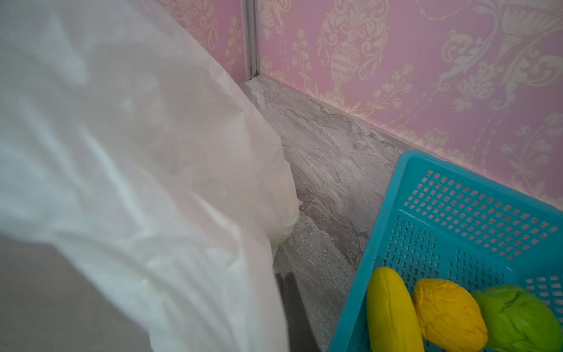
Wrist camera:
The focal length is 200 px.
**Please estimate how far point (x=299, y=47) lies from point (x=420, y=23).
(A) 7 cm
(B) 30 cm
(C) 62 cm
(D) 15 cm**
(B) 30 cm

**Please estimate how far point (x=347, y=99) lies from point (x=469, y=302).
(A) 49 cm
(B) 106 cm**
(A) 49 cm

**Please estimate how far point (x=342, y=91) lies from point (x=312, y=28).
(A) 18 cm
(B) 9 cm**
(A) 18 cm

